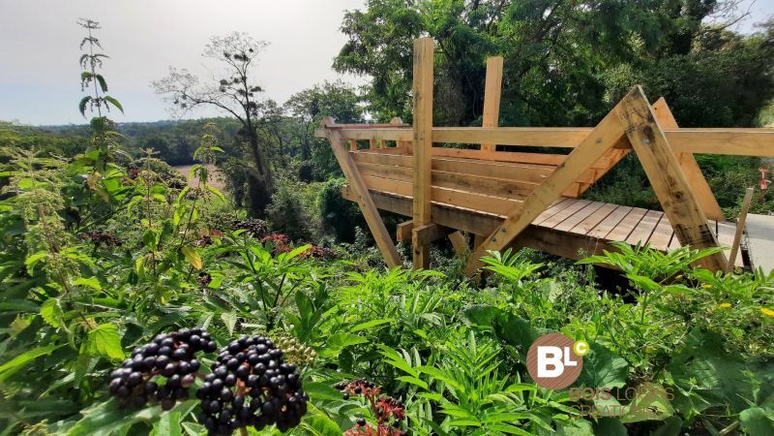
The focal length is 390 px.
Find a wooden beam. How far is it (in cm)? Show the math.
Pixel: (491, 223)
Edges: (342, 192), (614, 250)
Size in the image = sqrt((614 - 342)**2 + (250 - 192)**2) = 278 px
Physical size ~ 351.1 cm
Distance from the camera = focal length * physical size / size in the image = 390 * 351.1 / 278 = 492.6 cm
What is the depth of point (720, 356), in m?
2.060
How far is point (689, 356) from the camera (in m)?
2.094
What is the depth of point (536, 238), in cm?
485.2
